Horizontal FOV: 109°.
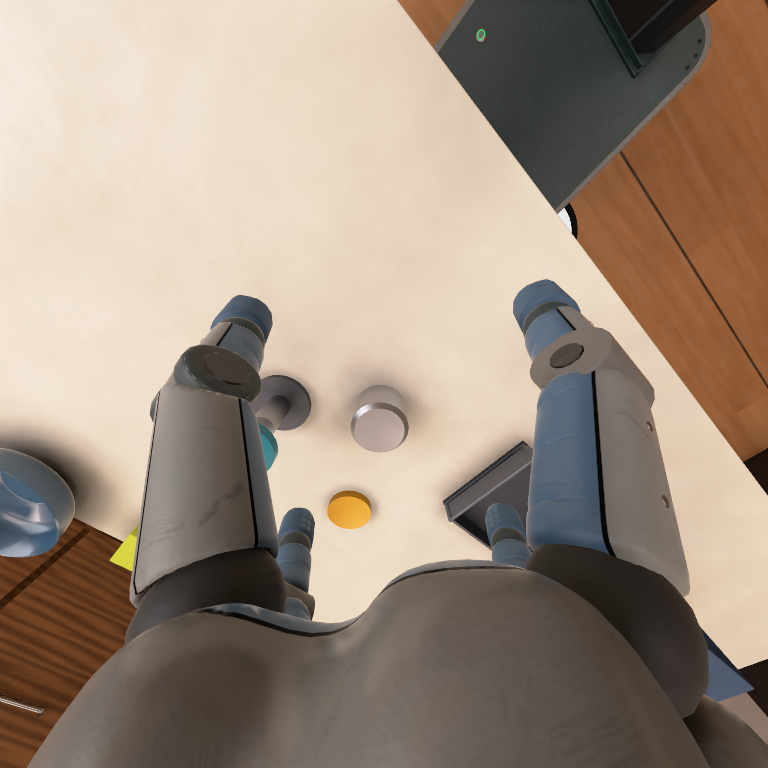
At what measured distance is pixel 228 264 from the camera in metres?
0.291

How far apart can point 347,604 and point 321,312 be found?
0.541m

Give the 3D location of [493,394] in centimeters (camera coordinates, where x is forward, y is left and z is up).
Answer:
(34.6, -13.9, -1.3)

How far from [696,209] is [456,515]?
130.1 centimetres

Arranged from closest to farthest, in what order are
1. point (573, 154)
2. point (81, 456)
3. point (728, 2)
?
1. point (81, 456)
2. point (573, 154)
3. point (728, 2)

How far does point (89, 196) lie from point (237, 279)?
15.1 cm

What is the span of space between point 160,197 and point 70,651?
1864mm

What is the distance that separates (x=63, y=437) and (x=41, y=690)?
4.908 ft

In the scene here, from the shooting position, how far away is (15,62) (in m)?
0.232

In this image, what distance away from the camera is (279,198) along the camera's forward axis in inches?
10.52

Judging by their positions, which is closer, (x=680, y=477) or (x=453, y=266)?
(x=453, y=266)

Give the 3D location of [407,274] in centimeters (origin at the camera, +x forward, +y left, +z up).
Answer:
(29.3, -2.5, 11.8)

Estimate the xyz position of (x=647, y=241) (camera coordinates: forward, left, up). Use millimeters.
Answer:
(931, -901, 487)

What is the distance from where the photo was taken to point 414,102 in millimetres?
239

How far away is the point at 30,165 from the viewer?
0.259 m

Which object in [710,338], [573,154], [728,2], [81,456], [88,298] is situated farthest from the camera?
[710,338]

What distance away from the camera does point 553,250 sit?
282 millimetres

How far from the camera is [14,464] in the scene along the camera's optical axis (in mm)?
344

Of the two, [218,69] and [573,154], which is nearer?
[218,69]

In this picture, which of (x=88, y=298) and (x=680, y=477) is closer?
(x=88, y=298)

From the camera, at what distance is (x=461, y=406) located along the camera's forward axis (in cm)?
35.3

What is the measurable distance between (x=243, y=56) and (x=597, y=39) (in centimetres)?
79.3

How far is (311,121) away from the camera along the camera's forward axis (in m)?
0.244
